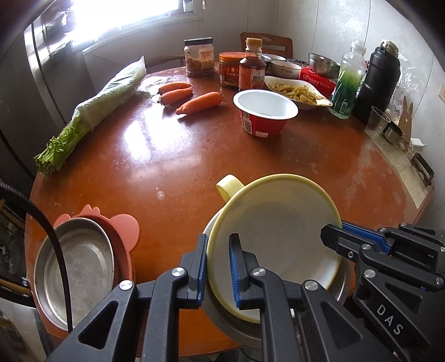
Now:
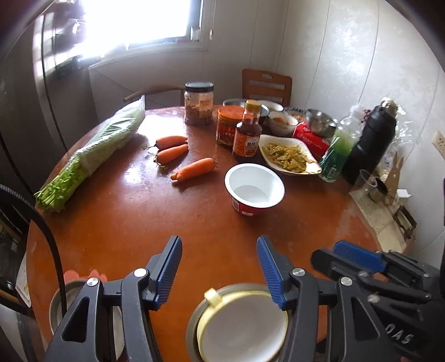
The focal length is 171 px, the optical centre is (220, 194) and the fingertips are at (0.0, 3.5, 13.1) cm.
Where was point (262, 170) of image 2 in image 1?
[272, 94]
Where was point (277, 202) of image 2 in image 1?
[293, 116]
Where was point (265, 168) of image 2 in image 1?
[274, 93]
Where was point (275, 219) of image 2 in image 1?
[292, 141]
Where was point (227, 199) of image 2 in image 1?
[238, 126]
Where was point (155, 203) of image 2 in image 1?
[160, 137]
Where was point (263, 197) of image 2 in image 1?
[276, 114]
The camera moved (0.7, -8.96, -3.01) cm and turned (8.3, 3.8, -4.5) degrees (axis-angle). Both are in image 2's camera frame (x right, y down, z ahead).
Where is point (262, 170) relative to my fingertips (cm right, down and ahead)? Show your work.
Match in image 1: (272, 94)
Lens distortion: too large to triangulate
Depth ≈ 33.4 cm
Right of the camera ≈ 8.4 cm
Down from the camera ≈ -4.9 cm
From the fingertips = (right, down, depth) − fingertips = (8.4, -4.9, 33.4) − (0.0, 3.5, 13.1) = (8.4, -8.4, 20.3) cm
Would closing now pinch that exact spot? no
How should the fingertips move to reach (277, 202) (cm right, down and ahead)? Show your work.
Match in image 1: (293, 116)
Lens distortion: too large to triangulate
Depth ≈ 27.9 cm
Right of the camera ≈ 9.7 cm
Down from the camera ≈ 1.3 cm
From the fingertips = (right, down, depth) − fingertips = (9.7, 1.3, 27.9) − (0.0, 3.5, 13.1) = (9.7, -2.2, 14.8) cm
Would closing now pinch that exact spot? no
